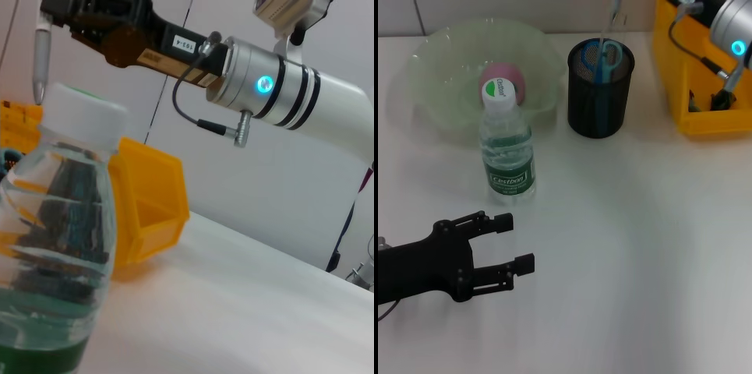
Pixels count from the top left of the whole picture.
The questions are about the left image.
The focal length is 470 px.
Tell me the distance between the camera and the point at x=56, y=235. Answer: Approx. 17.9 cm
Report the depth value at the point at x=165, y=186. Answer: Approx. 55.7 cm
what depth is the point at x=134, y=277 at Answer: Approx. 49.3 cm
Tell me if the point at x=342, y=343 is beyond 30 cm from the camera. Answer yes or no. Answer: Yes
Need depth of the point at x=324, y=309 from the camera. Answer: Approx. 59.5 cm
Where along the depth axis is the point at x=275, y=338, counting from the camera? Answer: Approx. 46.5 cm
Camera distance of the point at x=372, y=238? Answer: Approx. 192.9 cm
